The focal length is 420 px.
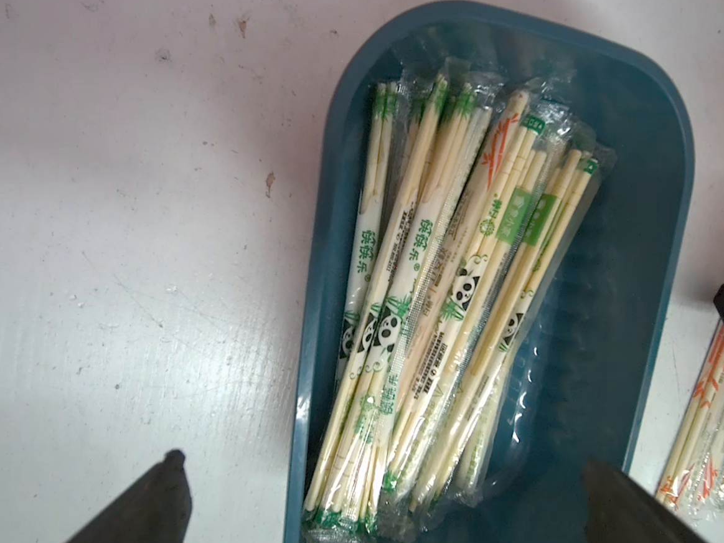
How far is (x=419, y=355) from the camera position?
22.4cm

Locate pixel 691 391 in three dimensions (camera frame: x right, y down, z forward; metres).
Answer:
(0.237, 0.080, 0.292)

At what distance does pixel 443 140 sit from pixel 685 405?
261 mm

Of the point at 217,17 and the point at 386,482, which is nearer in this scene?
the point at 217,17

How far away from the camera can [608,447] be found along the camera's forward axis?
212 millimetres

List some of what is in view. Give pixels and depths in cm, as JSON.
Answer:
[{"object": "storage box", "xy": [622, 336], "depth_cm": 20.9}]

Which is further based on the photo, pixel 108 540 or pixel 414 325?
pixel 414 325

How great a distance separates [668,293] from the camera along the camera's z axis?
0.614 feet

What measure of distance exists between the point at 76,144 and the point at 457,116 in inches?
6.42

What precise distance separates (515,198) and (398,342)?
0.303ft

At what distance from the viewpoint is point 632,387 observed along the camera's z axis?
0.201m

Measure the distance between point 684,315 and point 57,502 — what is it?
373 millimetres

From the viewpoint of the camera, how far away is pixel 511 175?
8.32 inches

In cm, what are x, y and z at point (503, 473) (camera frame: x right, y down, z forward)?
(8.6, 11.4, 25.5)

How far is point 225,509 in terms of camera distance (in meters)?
0.224

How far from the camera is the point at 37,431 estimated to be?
19.2cm

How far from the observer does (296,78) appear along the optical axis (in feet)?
0.607

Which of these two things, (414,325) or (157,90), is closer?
(157,90)
